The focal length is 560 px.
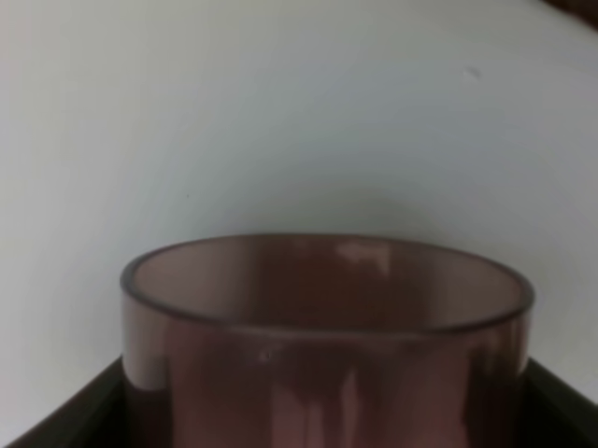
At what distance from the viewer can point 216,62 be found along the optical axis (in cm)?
13.5

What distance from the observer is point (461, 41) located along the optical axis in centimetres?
13.7

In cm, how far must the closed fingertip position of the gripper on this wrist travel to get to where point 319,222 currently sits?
3.6

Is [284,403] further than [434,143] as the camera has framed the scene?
No

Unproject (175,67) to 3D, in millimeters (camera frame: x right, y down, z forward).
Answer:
(-30, -38, 134)

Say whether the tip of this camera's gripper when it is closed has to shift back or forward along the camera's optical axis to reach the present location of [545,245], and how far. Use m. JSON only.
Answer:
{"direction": "forward", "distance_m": 0.022}

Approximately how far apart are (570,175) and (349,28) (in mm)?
66

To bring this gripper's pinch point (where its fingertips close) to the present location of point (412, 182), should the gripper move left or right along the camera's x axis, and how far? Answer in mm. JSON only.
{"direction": "right", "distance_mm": 24}

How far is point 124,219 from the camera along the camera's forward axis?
0.139m

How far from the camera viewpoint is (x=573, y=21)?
13.9 centimetres

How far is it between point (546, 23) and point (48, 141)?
0.122 meters

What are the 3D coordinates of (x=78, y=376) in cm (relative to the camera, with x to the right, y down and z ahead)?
(-5.6, 3.7, 14.3)

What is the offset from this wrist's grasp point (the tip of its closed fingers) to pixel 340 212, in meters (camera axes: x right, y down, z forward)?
(0.006, -0.034, 0.018)

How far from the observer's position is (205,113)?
0.447ft

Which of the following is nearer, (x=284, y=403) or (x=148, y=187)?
(x=284, y=403)

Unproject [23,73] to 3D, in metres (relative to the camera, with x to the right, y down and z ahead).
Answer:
(-0.065, -0.036, 0.132)

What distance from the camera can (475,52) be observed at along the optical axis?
0.138 m

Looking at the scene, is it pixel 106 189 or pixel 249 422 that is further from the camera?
pixel 106 189

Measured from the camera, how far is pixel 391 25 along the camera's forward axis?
136 mm

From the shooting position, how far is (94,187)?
137mm

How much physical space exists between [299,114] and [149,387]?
2.99 inches

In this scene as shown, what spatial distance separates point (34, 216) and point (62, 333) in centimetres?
3.0

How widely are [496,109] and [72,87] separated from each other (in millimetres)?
102

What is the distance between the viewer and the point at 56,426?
0.090 meters

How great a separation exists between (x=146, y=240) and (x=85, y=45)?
4.7 centimetres
